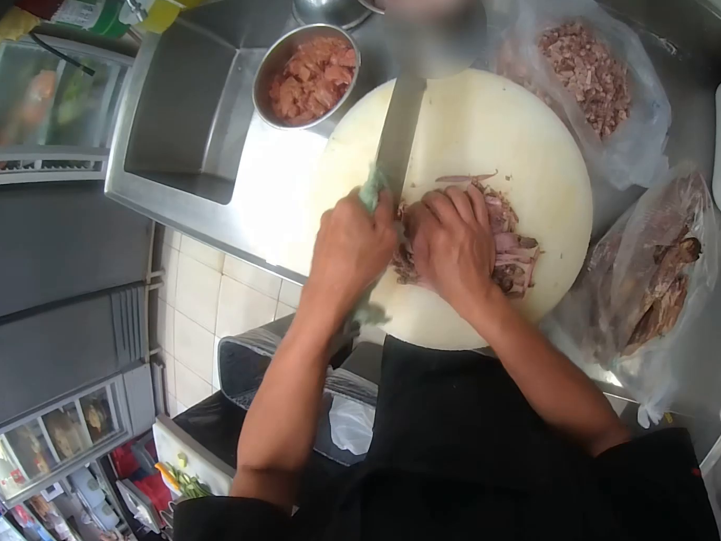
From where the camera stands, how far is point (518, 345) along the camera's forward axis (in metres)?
0.296

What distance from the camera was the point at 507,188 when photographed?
358mm

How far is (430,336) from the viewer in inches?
16.17

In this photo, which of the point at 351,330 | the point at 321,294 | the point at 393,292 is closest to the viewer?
the point at 321,294

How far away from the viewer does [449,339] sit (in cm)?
40.5

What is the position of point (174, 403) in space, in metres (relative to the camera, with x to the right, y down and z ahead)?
(-1.358, 0.958, 1.905)

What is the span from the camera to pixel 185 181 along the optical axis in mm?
993

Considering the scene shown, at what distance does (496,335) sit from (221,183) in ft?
3.220

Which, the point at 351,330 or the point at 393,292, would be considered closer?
the point at 351,330

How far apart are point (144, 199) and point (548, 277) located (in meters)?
0.857

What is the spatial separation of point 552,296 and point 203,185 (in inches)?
41.47

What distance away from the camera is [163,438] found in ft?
2.588

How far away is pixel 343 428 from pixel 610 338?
0.932 meters

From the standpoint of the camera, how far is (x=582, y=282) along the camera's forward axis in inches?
13.93

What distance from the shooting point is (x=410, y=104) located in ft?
1.167

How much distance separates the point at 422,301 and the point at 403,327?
4.4 centimetres

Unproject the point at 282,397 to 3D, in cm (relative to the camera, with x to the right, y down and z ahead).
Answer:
(-7.5, 12.0, 28.3)

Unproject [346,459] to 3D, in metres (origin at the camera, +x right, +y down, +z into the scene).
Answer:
(-0.055, 0.623, 0.933)

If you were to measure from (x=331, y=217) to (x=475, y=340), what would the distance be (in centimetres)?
24.3

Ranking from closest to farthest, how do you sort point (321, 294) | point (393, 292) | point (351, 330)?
point (321, 294) → point (351, 330) → point (393, 292)

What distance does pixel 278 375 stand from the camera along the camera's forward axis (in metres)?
0.291
